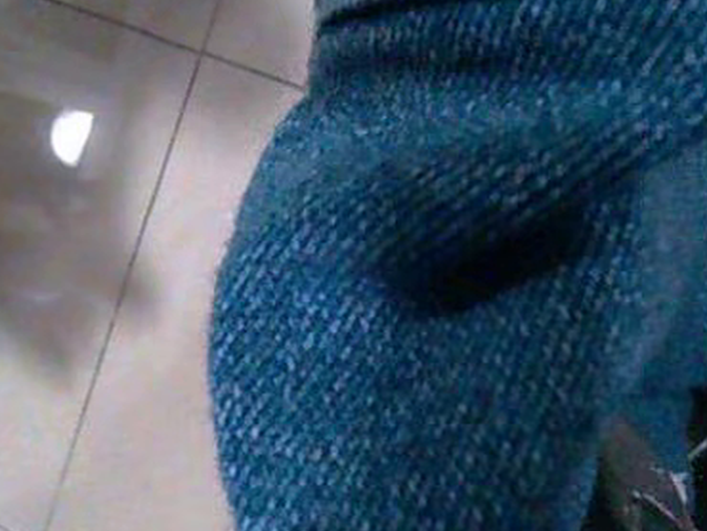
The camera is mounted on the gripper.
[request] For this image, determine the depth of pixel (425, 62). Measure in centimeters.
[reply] About 6.0 cm from the camera.
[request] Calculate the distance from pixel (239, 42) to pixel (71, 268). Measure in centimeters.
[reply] That's roughly 30.4 cm.
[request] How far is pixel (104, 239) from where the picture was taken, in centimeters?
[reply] That's 83.4 cm.
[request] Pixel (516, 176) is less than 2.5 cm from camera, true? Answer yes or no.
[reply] No.
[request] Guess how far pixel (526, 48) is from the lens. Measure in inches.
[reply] About 2.2 in.
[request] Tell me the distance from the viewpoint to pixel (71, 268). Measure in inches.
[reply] Its depth is about 33.4 in.
